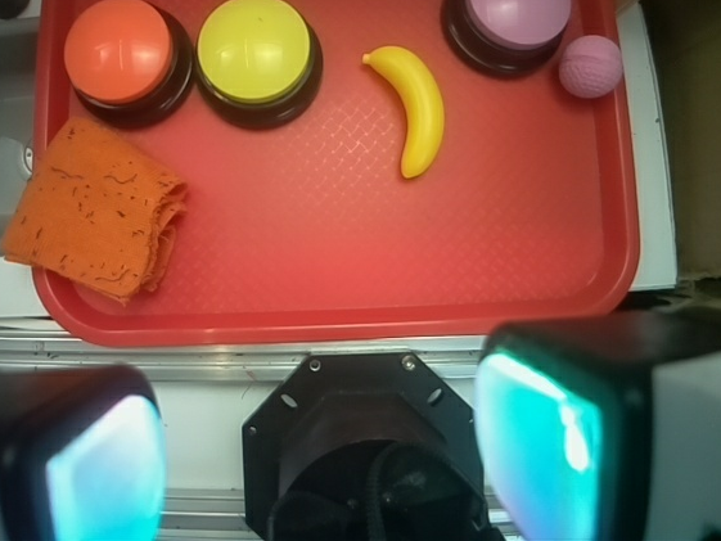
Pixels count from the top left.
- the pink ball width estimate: 3.9 cm
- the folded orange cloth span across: 9.8 cm
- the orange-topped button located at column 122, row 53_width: 7.1 cm
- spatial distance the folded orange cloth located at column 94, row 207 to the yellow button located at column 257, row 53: 13.7 cm
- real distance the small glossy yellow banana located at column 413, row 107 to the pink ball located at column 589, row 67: 11.7 cm
